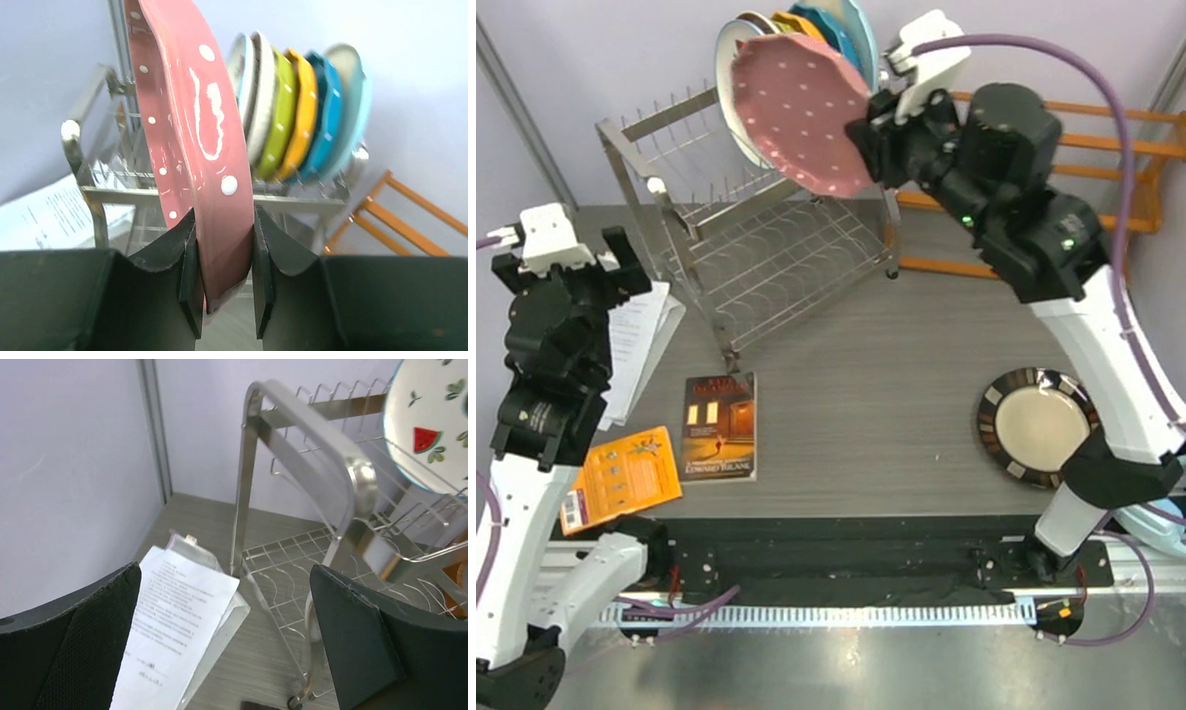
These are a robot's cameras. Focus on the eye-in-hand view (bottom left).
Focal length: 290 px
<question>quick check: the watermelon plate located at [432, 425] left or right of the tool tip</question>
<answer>Right.</answer>
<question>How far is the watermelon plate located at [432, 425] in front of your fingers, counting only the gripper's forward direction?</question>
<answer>23.5 centimetres.</answer>
